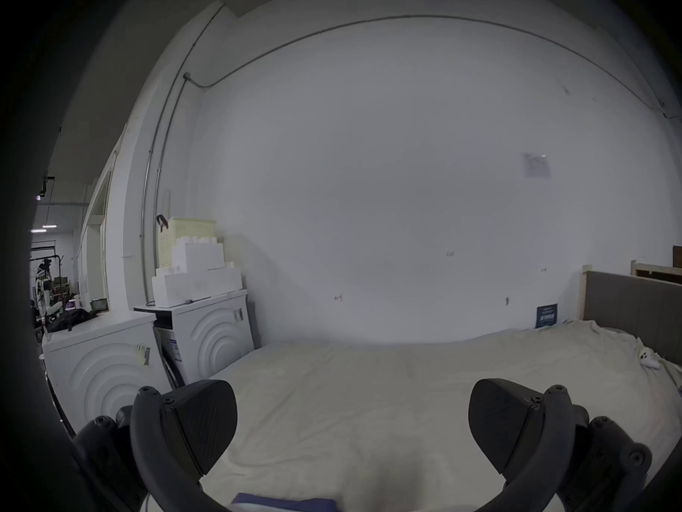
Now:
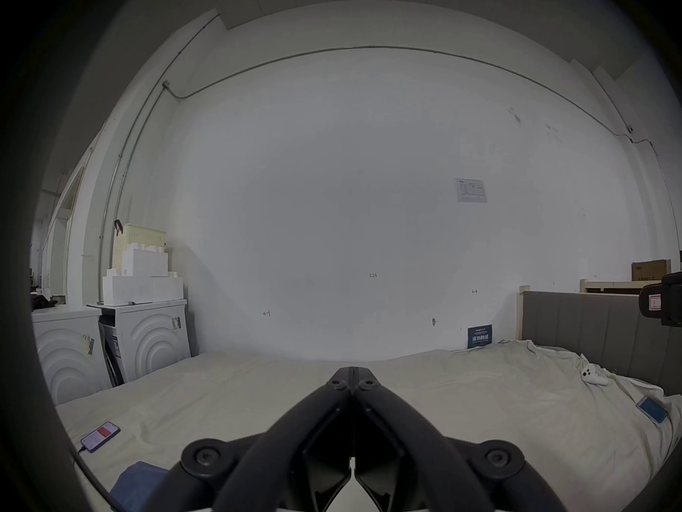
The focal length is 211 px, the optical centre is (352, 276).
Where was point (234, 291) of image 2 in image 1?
[301, 277]
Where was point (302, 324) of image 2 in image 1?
[377, 307]
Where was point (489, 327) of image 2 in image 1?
[555, 306]
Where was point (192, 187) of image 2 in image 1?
[239, 172]
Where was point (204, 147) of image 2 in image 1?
[246, 130]
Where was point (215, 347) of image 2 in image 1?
[280, 335]
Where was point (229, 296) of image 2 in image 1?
[294, 282]
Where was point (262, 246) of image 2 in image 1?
[329, 227]
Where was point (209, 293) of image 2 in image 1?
[272, 280]
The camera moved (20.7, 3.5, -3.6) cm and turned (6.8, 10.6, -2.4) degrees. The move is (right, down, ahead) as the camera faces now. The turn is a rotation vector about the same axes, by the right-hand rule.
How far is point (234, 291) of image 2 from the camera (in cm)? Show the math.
Same point in image 1: (301, 277)
Lens distortion: too large to triangulate
Estimated depth ≈ 121.4 cm
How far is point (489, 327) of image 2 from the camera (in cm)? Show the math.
Same point in image 1: (555, 306)
Lens distortion: too large to triangulate
Estimated depth ≈ 111.5 cm
